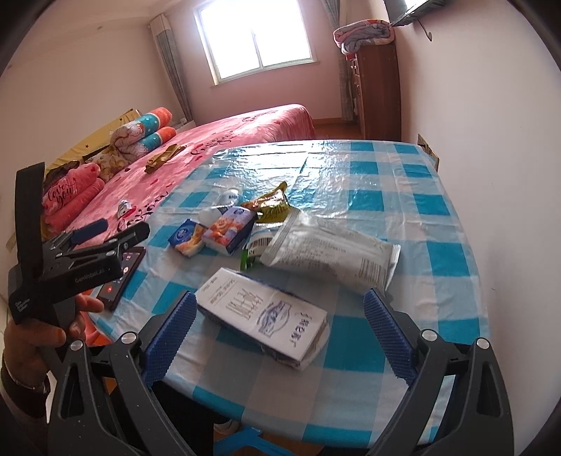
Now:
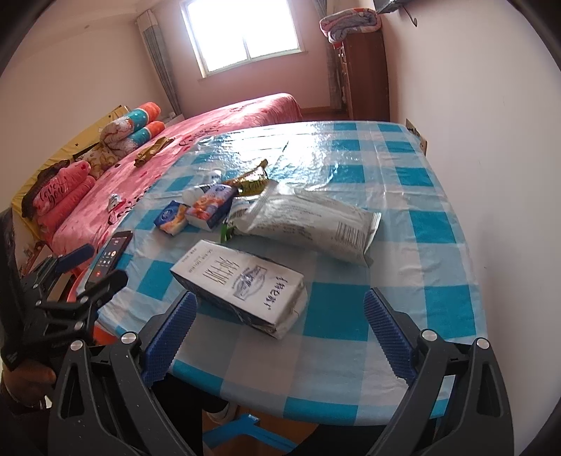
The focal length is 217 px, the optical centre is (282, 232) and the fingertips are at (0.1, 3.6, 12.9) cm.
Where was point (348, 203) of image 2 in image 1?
[368, 234]
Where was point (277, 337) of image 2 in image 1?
[300, 369]
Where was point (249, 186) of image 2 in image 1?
[270, 212]
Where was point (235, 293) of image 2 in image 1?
[261, 328]
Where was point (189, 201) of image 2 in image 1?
[206, 222]
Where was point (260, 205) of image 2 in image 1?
[283, 236]
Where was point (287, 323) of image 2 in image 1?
[310, 358]
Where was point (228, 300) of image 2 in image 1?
[254, 336]
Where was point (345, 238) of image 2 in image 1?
[368, 275]
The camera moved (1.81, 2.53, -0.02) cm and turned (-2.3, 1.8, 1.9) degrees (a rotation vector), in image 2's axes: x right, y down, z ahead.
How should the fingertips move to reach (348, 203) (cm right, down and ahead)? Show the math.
Match in image 1: (368, 234)
Lens distortion: small
Corrected for the turn = (368, 234) rotated by (2.3, -1.8, -1.9) degrees = (360, 223)
Disparity in y = 223 − 203 = 20 px
Pixels from centre = 223 − 232 = -9 px
Depth = (focal length × move down − pixels from centre × move ahead) ÷ disparity = (217 × 2.53 − (-9) × (-0.02)) ÷ 20 = (549.01 − 0.18) ÷ 20 = 548.83 ÷ 20 = 27.4 cm
Right of the camera ≈ 8.7 cm
Down from the camera ≈ -3.9 cm
Offset = (right, down, depth) − fingertips = (8.7, -3.9, 27.4) − (0.1, 3.6, 12.9) = (8.6, -7.5, 14.5) cm
Between the fingers? no
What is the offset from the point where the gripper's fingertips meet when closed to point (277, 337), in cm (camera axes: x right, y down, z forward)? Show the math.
Match in image 1: (300, 369)
Lens distortion: too large to triangulate
Depth ≈ 17.0 cm
Right of the camera ≈ -0.4 cm
Down from the camera ≈ 8.9 cm
Offset = (right, down, depth) − fingertips = (-0.4, 8.9, 17.0) − (0.1, 3.6, 12.9) = (-0.5, 5.3, 4.1) cm
Between the fingers? no
